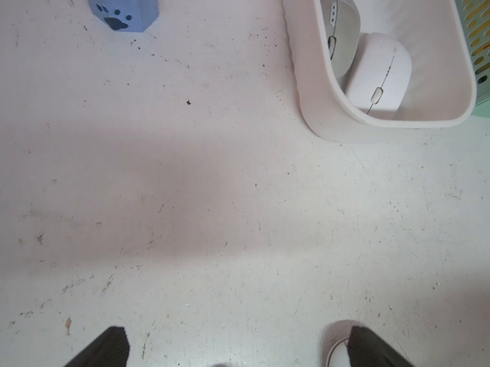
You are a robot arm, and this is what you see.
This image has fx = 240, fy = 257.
Is the gripper going to be short of the white mouse at (380,70) even after moving 3.7 inches in the direction it points? True or false?
true
State the lateral offset of the white storage box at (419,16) with respect to the gripper tips. Tell me briefly.
For the white storage box: 8.0 inches right.
gripper pushed 5 inches where it points... still short of the white storage box? True or false?
true
what correction lines the end effector up with the white mouse at (380,70)? horizontal and vertical
Tell me briefly.
Correction is 5.7 inches right and 3.6 inches up.
wrist view, how much up or down to line the jaws with the white storage box? Tell me briefly.
Estimate: 5.6 inches up.
